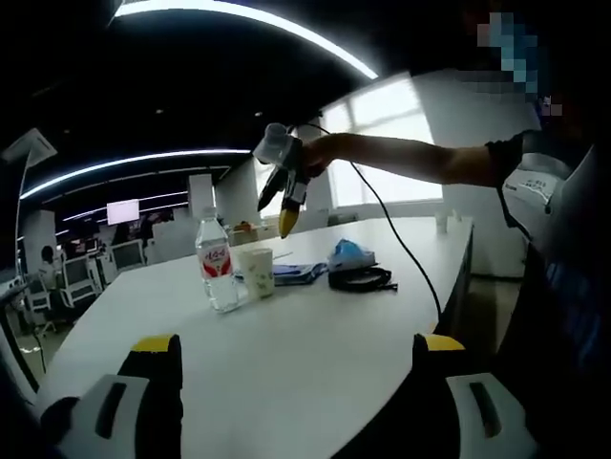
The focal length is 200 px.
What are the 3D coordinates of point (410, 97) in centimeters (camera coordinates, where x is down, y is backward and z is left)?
(-188.1, -182.3, -139.3)

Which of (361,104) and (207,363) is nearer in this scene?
(207,363)

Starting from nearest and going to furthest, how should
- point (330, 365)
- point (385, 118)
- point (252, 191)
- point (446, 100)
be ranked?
point (330, 365) < point (446, 100) < point (385, 118) < point (252, 191)

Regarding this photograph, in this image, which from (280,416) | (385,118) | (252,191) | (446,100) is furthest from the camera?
(252,191)

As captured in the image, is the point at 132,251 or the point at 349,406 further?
the point at 132,251

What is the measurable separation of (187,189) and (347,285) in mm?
6652

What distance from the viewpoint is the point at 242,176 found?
5642 mm

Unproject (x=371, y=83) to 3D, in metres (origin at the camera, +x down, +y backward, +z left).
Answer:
(-2.331, -2.151, -1.022)

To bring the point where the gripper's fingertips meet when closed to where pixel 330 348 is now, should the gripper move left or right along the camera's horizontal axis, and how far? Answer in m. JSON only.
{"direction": "right", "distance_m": 0.034}

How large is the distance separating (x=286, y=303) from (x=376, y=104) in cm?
301.1

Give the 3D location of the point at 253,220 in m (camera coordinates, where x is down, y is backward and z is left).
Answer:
(-0.629, -5.546, 1.364)

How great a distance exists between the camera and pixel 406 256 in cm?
49.8

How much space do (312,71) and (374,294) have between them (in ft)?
10.49

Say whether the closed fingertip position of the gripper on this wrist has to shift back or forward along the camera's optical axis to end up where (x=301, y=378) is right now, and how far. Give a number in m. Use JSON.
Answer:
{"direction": "forward", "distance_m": 0.033}

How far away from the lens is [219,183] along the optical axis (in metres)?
6.57

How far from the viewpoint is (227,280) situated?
313 mm

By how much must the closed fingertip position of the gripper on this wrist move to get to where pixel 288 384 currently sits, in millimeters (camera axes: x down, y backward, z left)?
(77, -26, 10)

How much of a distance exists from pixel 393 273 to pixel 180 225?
1.53 metres

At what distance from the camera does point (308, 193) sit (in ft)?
12.30

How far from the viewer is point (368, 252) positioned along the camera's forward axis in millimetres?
410

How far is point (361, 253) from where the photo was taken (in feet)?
1.31

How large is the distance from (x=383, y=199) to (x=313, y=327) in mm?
2672

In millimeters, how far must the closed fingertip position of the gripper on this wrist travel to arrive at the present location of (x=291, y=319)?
163

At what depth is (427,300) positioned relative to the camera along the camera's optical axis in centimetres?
25.2

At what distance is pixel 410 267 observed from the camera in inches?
16.21

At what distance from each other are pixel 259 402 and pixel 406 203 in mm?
2649
